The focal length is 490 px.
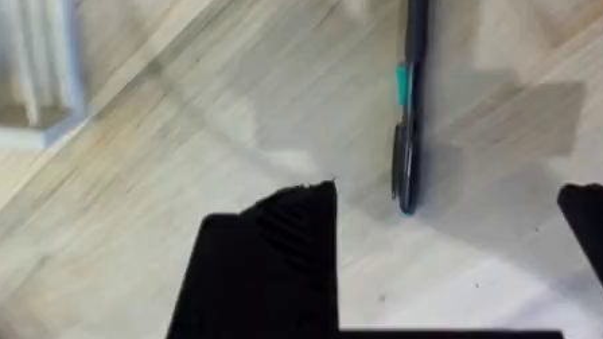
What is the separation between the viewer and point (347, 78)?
27.3 centimetres

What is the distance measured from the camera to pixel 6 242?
13.65 inches

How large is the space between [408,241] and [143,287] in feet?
0.611

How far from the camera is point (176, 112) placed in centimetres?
29.3

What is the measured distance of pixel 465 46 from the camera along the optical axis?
10.15 inches

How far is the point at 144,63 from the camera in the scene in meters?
0.283

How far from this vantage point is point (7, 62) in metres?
0.277

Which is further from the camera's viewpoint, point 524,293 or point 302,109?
point 524,293

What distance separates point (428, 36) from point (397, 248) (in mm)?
137

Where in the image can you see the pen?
[408, 86]

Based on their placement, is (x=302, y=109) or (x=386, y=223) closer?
(x=302, y=109)

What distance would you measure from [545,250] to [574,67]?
0.393 ft

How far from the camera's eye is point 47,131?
10.44 inches

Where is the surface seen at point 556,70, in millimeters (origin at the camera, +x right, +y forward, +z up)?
(140, 258, 54)

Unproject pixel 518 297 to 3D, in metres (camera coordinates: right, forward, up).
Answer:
(0.148, 0.325, -0.087)

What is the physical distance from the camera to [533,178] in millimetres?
286

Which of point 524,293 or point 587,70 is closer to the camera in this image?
point 587,70

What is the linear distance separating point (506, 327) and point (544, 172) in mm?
121
